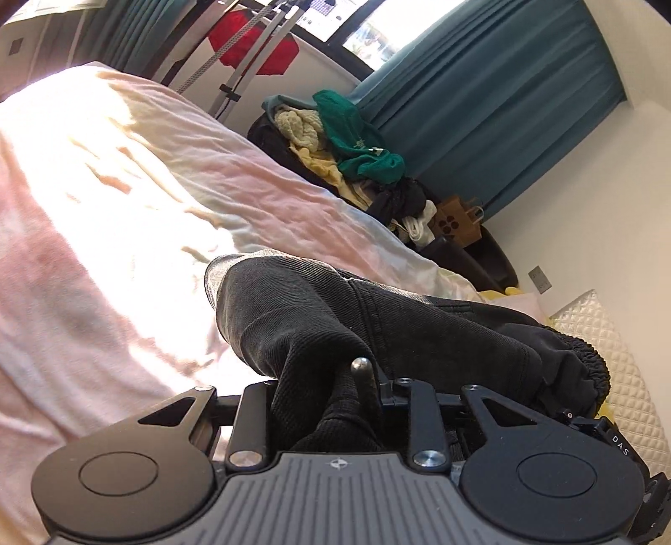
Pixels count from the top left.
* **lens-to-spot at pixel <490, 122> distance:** 1.66 m
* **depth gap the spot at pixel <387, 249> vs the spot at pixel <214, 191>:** 0.28 m
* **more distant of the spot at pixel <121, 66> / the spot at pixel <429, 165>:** the spot at pixel <429, 165>
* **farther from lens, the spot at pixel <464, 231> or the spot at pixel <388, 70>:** the spot at pixel <464, 231>
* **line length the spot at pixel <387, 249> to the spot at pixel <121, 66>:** 1.66 m
